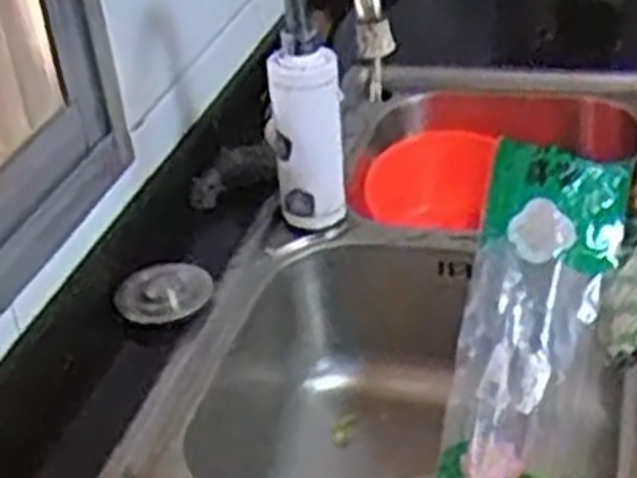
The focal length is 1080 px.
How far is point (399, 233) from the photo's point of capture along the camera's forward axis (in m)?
1.05

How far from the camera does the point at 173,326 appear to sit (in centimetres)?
95.3

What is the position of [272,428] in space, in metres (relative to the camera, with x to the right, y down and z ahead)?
(-0.044, 0.184, 1.070)

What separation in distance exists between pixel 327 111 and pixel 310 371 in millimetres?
271

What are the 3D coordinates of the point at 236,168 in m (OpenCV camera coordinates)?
(-0.085, -0.073, 1.122)

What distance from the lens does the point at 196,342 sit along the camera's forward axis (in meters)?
0.94

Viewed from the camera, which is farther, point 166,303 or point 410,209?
point 410,209

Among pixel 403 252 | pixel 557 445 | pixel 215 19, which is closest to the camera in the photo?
pixel 557 445

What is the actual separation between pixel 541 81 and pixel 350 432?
1.560ft

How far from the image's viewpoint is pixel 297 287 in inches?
41.85

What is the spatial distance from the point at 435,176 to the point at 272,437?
38.7 cm

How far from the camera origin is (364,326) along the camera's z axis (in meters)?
1.07

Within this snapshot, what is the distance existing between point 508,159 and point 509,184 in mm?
36

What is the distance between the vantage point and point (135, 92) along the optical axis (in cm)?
101.1

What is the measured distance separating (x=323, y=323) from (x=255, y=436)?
12.6 centimetres

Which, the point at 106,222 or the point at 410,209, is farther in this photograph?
the point at 410,209

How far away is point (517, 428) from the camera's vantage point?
35.59 inches

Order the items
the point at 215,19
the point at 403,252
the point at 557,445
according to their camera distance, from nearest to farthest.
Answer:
the point at 557,445 → the point at 403,252 → the point at 215,19

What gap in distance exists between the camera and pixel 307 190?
41.05 inches

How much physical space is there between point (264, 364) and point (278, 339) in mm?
32

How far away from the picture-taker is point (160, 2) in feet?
3.54

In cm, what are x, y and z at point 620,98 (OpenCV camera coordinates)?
(34.8, -16.1, 122.5)

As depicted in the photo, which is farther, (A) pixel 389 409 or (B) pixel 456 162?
(B) pixel 456 162
